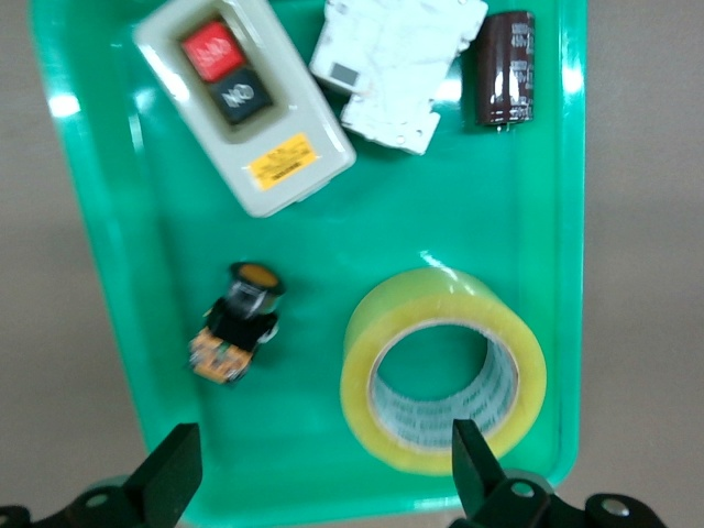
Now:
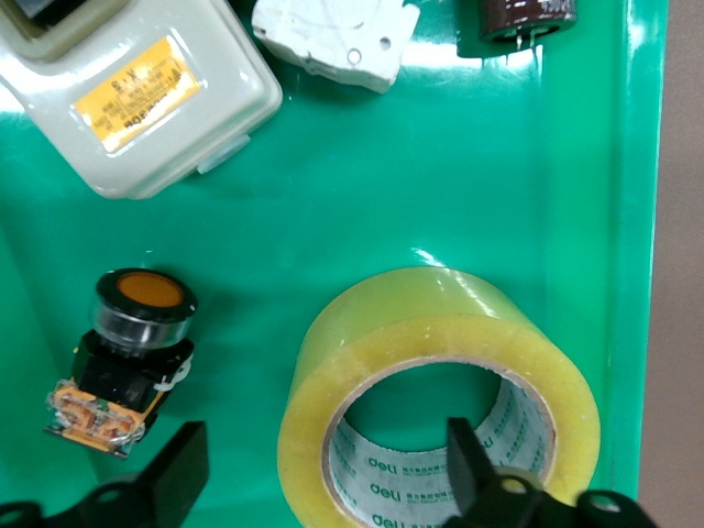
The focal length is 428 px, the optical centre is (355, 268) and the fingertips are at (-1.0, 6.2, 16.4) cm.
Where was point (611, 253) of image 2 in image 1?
[556, 262]
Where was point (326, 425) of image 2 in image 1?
[373, 363]
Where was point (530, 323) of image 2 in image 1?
[502, 302]
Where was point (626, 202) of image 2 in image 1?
[564, 229]
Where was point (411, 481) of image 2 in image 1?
[423, 417]
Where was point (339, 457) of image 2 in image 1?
[377, 392]
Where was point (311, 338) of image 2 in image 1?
[360, 311]
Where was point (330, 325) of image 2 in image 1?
[374, 301]
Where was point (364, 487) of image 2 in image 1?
[391, 416]
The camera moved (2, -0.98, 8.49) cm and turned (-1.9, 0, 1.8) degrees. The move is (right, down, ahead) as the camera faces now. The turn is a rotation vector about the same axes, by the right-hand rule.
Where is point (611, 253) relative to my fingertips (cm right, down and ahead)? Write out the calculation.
In image 1: (556, 262)
Lens distortion: small
With the camera's turn undone = (556, 262) rotated by (1.9, 0, -1.8) degrees = (556, 241)
Parallax in x = 556 - 611 = -55 px
Pixels from centre = 556 - 355 = 201 px
Depth = (focal length · move right - pixels from centre · move ahead) / parallax = (428 · 2 - 201 · 8.49) / (-55) = (856 - 1706.49) / (-55) = -850.49 / (-55) = 15.5 cm
Right of the camera = (x - centre x) · depth / focal length = (611 - 355) · 15.5 / 428 = 9.3 cm
Down from the camera = (y - centre y) · depth / focal length = (253 - 268) · 15.5 / 428 = -0.5 cm
Offset = (right, down, depth) - fingertips = (9.3, -0.5, 15.5) - (-1.0, 6.2, 16.4) = (10.3, -6.7, -0.9) cm
Would the fingertips close on that exact spot? no
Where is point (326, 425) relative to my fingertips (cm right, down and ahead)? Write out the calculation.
In image 1: (373, 363)
Lens distortion: small
With the camera's turn undone = (373, 363) rotated by (1.9, 0, -1.8) degrees = (376, 348)
Parallax in y = 348 - 425 = -77 px
Pixels from centre = 348 - 268 = 80 px
Depth = (focal length · move down - pixels from centre · move ahead) / parallax = (428 · (-0.98) - 80 · 8.49) / (-77) = (-419.44 - 679.2) / (-77) = -1098.64 / (-77) = 14.3 cm
Right of the camera = (x - centre x) · depth / focal length = (326 - 355) · 14.3 / 428 = -1.0 cm
Down from the camera = (y - centre y) · depth / focal length = (425 - 268) · 14.3 / 428 = 5.2 cm
Offset = (right, down, depth) - fingertips = (-1.0, 5.2, 14.3) - (-1.0, 6.2, 16.4) = (0.0, -1.0, -2.1) cm
Would the fingertips close on that exact spot? maybe
